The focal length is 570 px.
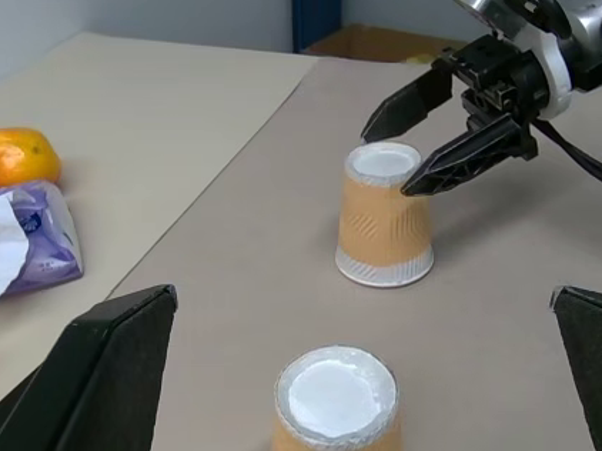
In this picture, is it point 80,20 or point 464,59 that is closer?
point 464,59

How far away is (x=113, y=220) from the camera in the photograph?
0.484 metres

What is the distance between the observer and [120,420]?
73 millimetres

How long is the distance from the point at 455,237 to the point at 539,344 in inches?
4.65

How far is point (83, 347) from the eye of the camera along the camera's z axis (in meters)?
0.071

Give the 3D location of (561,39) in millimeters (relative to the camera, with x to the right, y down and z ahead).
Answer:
(156, -112, 341)

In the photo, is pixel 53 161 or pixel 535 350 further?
pixel 53 161

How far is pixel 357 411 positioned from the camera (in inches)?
8.76

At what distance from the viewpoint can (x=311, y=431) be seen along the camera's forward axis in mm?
216

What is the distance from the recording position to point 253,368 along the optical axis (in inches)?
13.45

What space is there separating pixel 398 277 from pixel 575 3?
0.207 m

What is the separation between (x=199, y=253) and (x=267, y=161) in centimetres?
14.8

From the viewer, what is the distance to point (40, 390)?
0.212ft

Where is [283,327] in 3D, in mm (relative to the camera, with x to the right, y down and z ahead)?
(-12, 68, 370)

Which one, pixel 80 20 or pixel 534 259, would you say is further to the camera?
pixel 80 20

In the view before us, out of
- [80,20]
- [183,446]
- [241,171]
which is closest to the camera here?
[183,446]

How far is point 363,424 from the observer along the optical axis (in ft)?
0.715

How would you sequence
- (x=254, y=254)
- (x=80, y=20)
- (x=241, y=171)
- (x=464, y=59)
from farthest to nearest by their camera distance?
(x=80, y=20) > (x=241, y=171) > (x=254, y=254) > (x=464, y=59)

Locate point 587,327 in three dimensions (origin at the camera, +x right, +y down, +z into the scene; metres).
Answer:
(0.047, 0.017, 0.090)

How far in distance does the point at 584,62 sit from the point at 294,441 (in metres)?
0.291

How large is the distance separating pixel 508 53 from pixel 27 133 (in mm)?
398

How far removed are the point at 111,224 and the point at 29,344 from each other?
13.7cm

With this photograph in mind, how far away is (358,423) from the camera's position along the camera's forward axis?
0.716 feet
